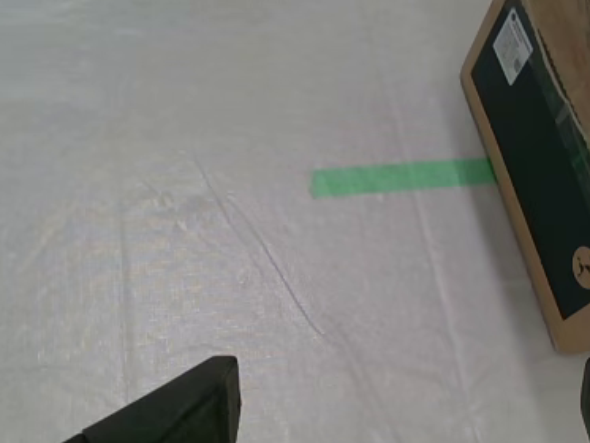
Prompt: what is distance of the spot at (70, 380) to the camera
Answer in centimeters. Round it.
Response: 30 cm.

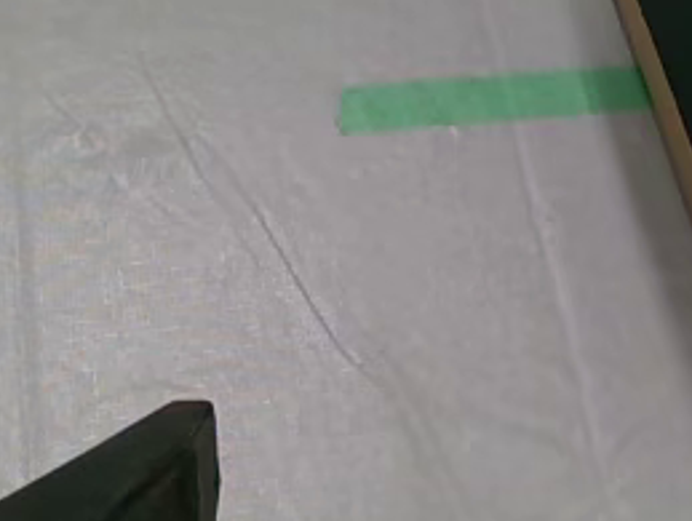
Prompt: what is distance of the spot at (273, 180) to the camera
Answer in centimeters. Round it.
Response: 35 cm.

